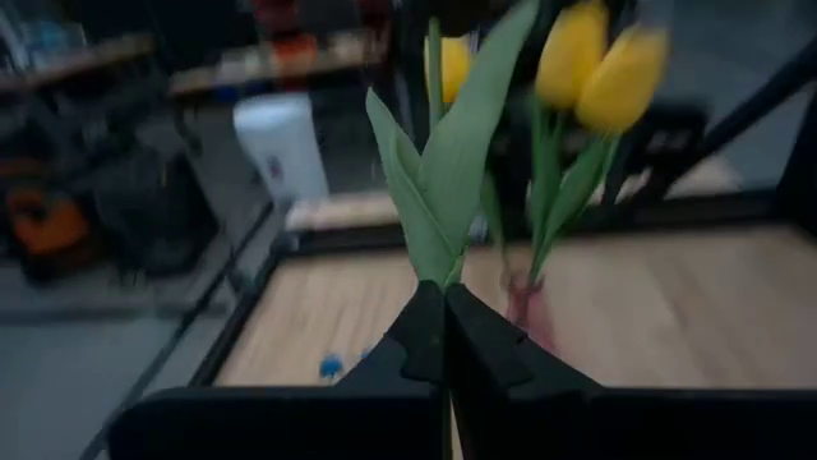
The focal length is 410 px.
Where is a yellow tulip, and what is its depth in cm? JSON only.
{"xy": [577, 38], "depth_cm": 21.4}
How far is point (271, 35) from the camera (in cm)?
321.8
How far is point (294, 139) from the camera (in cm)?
222.2
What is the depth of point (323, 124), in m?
3.244
